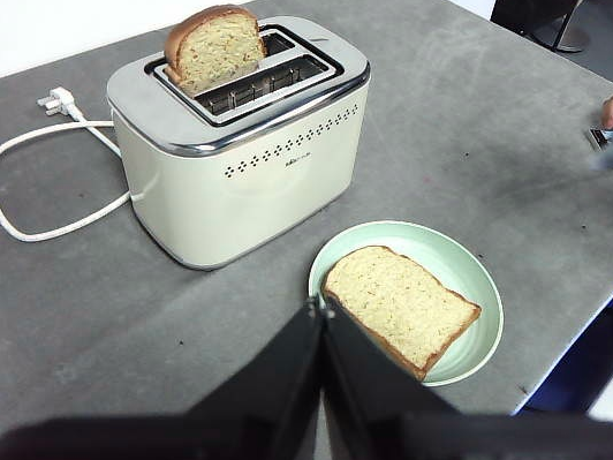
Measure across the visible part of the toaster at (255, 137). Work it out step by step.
Actual size ≈ 25.7 cm
Endpoints: (126, 179), (364, 103)
Apparent size = √((364 - 126)² + (179 - 103)²) = 250 px
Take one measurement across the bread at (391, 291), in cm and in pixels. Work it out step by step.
Actual size ≈ 13.5 cm
Endpoints: (350, 254), (449, 343)
Apparent size = √((449 - 350)² + (343 - 254)²) = 133 px
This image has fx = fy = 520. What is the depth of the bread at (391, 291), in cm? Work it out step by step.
Distance = focal length × actual size / apparent size = 520 × 13.5 / 133 = 52.8 cm
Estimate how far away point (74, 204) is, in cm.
61.2
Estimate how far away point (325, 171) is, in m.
0.572
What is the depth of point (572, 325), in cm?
55.8
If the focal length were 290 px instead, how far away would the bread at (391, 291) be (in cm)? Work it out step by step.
Distance = focal length × actual size / apparent size = 290 × 13.5 / 133 = 29.4 cm
